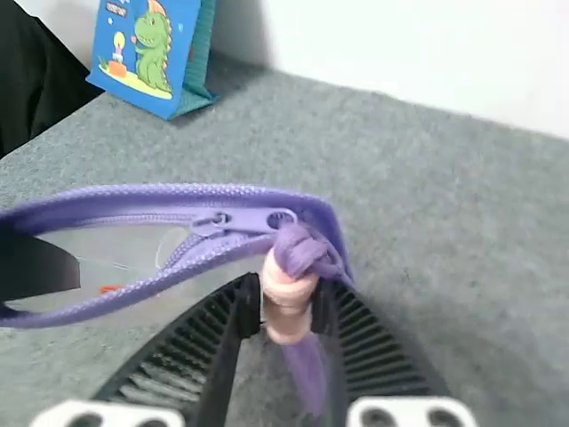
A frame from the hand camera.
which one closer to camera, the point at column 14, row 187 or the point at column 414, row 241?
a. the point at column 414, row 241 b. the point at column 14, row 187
a. the point at column 414, row 241
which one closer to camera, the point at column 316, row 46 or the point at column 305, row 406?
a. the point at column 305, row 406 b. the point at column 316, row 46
a. the point at column 305, row 406
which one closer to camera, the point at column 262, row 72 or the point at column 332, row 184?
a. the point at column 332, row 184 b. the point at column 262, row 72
a. the point at column 332, row 184
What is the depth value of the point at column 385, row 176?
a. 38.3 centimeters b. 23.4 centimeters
a. 38.3 centimeters
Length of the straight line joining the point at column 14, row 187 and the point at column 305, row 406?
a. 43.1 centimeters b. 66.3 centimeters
a. 43.1 centimeters
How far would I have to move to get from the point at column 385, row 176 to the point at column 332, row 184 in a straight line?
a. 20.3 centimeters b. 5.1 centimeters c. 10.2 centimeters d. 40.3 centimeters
b. 5.1 centimeters
